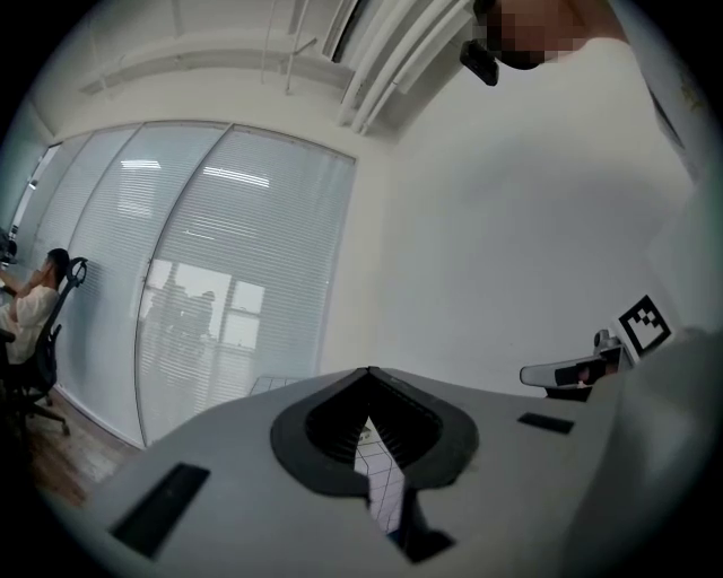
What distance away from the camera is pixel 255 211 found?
0.845 metres

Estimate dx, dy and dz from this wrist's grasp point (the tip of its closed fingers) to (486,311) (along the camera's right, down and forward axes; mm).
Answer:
(336, 14, 303)

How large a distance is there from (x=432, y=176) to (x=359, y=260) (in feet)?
2.050

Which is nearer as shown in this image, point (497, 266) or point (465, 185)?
point (497, 266)

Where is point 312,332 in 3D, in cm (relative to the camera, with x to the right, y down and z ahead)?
(-27.5, 24.7, 88.8)

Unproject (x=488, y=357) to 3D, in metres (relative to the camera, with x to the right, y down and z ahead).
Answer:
(0.331, 0.186, 0.371)

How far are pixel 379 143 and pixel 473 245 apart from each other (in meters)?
1.468

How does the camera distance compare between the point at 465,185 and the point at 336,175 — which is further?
the point at 336,175

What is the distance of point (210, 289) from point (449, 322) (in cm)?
108.6

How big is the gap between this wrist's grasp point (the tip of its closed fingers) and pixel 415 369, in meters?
0.600

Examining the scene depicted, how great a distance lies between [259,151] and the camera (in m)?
0.884

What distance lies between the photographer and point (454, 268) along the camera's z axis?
0.551 metres

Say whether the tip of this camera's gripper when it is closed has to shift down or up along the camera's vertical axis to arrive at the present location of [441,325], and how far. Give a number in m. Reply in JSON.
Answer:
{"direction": "down", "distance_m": 0.082}

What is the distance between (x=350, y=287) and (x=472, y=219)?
0.711 m

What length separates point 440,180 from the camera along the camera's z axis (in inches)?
26.95

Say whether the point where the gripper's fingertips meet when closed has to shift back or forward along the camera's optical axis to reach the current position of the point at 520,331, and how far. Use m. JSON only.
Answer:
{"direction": "forward", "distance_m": 0.204}

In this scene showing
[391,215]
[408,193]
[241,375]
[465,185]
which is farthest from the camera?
[391,215]

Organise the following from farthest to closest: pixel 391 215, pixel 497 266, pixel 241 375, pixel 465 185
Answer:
1. pixel 391 215
2. pixel 241 375
3. pixel 465 185
4. pixel 497 266

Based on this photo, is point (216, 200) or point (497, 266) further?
point (216, 200)

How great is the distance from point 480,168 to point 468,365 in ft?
2.232

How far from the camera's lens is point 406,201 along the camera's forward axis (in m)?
0.936

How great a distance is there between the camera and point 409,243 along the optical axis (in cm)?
83.2

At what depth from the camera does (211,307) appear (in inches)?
27.30

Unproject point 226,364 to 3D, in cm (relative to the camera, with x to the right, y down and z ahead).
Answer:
(-68.7, 38.9, 68.0)

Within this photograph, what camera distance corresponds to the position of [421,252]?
0.732 metres

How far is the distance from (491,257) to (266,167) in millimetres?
1317

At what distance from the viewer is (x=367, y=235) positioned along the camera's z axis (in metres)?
1.105
